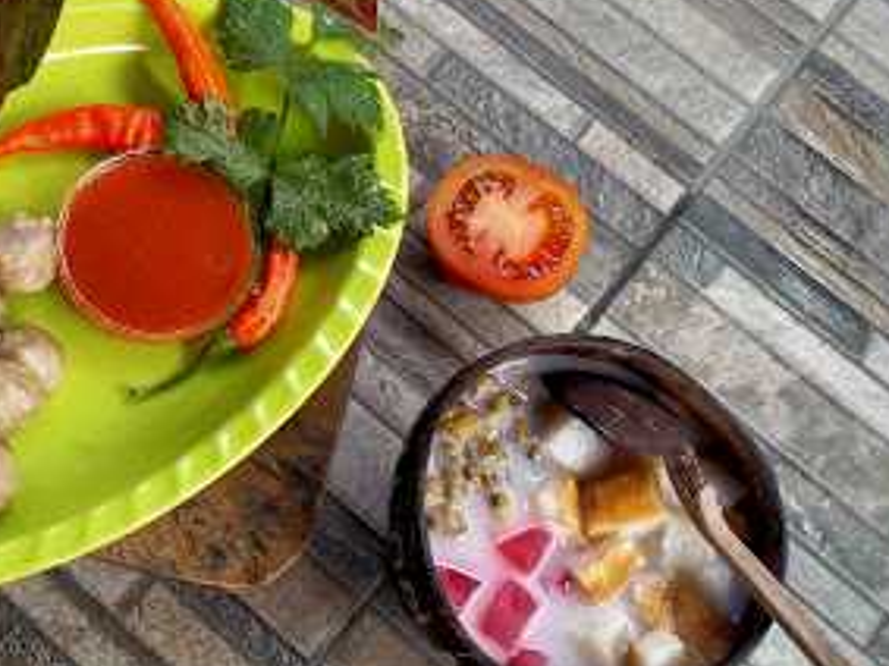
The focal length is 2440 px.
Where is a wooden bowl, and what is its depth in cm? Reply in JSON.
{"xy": [711, 444], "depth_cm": 79.0}
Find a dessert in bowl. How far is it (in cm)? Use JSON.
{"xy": [576, 538], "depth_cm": 79.4}
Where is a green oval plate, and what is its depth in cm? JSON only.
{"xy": [76, 428], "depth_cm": 80.5}
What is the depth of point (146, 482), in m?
0.77
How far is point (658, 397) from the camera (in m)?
0.79
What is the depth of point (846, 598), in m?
0.85
